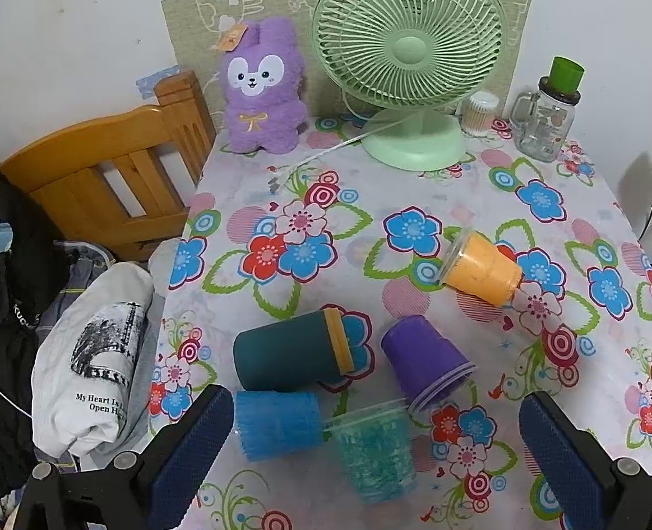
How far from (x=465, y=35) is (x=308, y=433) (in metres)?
0.40

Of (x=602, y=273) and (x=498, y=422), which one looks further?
(x=602, y=273)

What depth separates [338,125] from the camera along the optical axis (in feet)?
1.89

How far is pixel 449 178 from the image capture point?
47.9cm

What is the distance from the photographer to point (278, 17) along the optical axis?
0.43 meters

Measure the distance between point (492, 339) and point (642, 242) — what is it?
1.17m

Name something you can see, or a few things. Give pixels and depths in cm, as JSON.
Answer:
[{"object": "table", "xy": [506, 522], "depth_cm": 22.5}, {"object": "green fan", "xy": [407, 50], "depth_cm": 30.0}, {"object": "orange cup", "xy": [480, 268], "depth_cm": 32.3}, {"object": "flowered worktop", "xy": [567, 190], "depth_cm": 45.1}, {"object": "dark teal cup", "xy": [290, 355], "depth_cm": 30.1}]

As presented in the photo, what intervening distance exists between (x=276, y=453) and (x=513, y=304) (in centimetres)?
30.2

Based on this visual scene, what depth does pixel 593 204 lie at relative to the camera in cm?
43.0

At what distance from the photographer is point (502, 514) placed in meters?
0.23

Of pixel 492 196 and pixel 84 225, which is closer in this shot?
pixel 492 196

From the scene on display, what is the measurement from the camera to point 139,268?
64.6 cm

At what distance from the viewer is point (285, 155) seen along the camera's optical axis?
54.2 centimetres

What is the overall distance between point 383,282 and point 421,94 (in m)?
0.23

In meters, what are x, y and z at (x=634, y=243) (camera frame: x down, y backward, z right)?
(-0.045, -0.382, 0.482)

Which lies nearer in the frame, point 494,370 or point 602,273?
point 494,370

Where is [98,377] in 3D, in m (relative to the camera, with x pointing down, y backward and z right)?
(0.163, -0.430, -0.362)

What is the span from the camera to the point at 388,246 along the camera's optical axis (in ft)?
1.36
